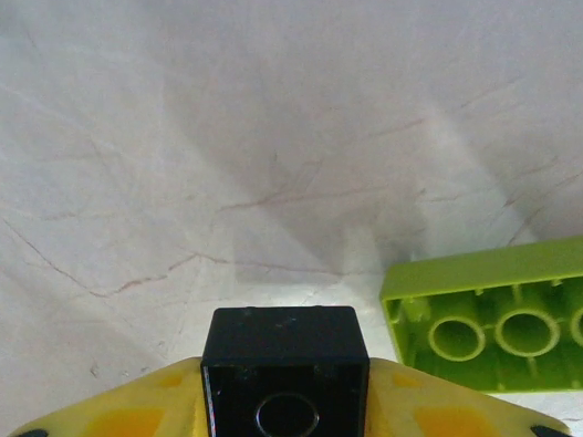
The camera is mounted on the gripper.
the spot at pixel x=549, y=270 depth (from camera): 11 centimetres
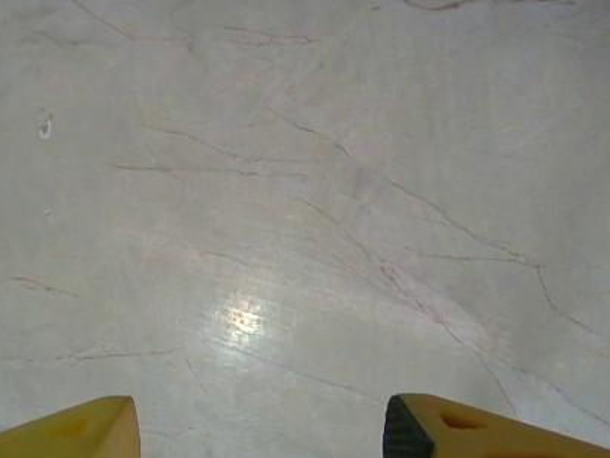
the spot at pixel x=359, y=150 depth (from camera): 20 centimetres
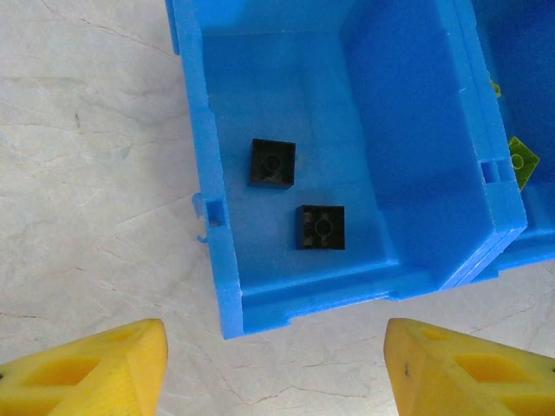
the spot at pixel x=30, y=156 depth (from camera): 24 centimetres
